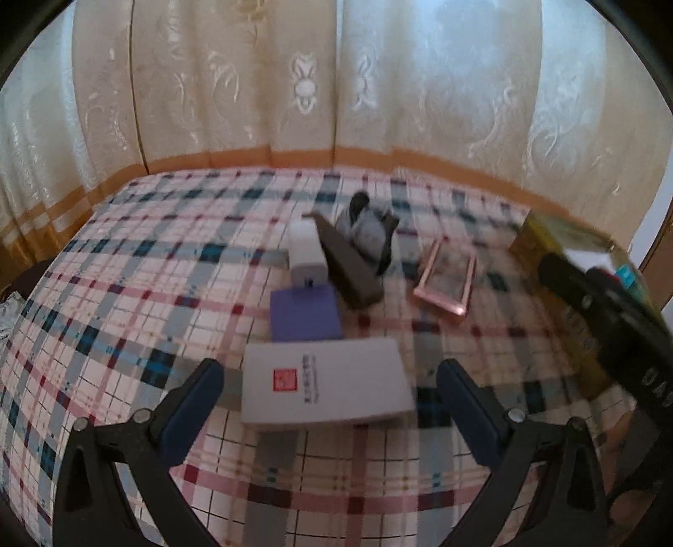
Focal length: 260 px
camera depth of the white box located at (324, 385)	10.8 centimetres
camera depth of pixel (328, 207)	25.7 centimetres
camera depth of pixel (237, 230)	22.4 centimetres
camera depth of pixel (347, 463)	10.5 centimetres
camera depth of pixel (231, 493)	8.8 centimetres
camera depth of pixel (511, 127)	22.9 centimetres
